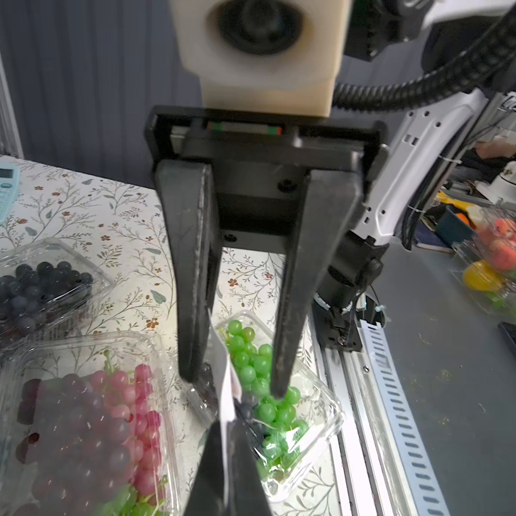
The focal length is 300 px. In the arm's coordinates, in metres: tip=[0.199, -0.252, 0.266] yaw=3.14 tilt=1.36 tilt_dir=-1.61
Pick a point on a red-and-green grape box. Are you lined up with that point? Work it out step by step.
Red-and-green grape box: at (85, 424)
Going straight down, the gripper lands at: (225, 434)
Error right in the image ~ -0.096 m
Error up in the image ~ 0.083 m
Image right, in the arm's axes = (cos(yaw), sin(yaw)) = (cos(3.14), sin(3.14)) = (-1.000, 0.002)
Image up, in the arm's axes = (-sin(yaw), cos(yaw)) = (-0.002, -1.000)
Move = error right * image right + error up * image up = -0.096 * (-1.000, 0.002) + 0.083 * (-0.002, -1.000) = (0.096, -0.083) m
Goal = tip + move = (0.199, -0.252) + (0.096, -0.083) = (0.295, -0.335) m
Distance to move = sqrt(0.096**2 + (-0.083)**2) = 0.127 m
Lined up (within 0.02 m)? 0.127 >= 0.02, so no
